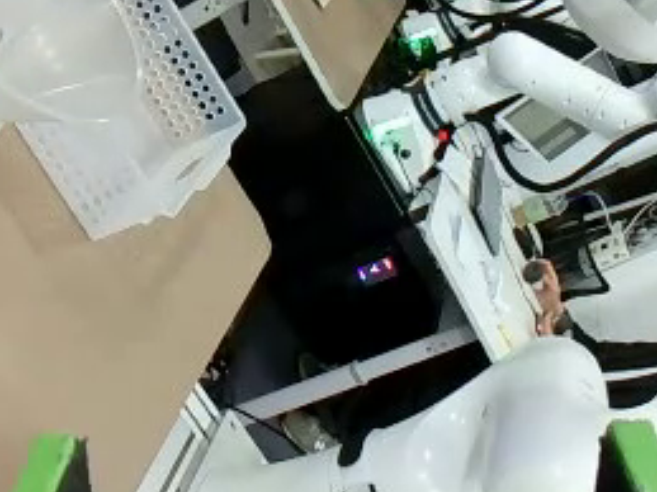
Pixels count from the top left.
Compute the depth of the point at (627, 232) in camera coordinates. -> 183.2 in
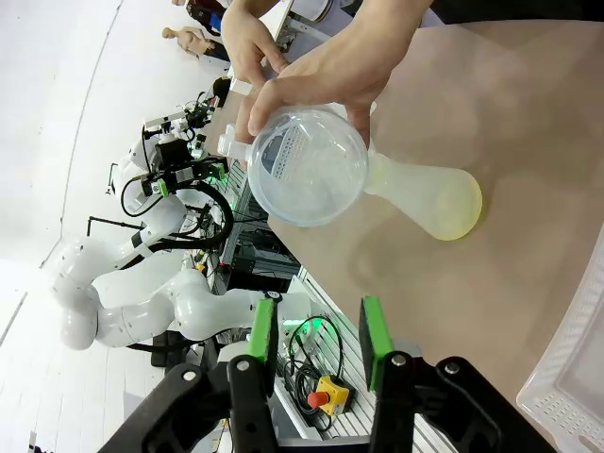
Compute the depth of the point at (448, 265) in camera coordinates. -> 17.9 in
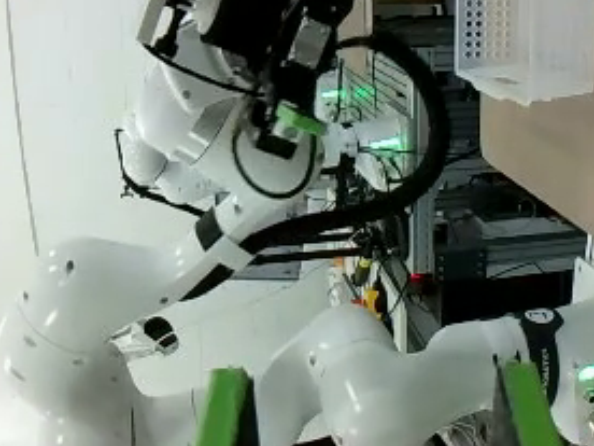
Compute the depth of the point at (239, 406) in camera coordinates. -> 5.2 in
